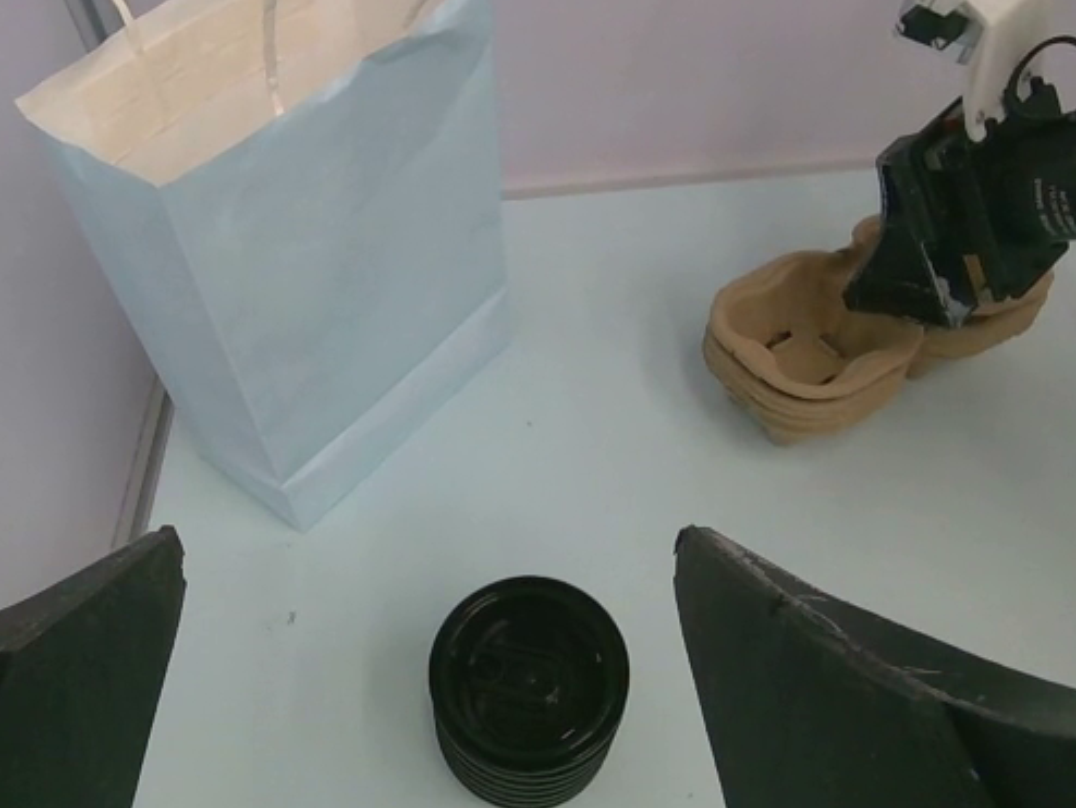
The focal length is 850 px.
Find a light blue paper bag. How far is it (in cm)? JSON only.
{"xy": [275, 151], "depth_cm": 35.5}
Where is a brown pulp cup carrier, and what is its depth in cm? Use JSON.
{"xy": [811, 366], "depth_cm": 54.2}
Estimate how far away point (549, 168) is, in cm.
72.5
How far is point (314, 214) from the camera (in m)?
0.394
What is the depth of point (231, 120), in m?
0.476
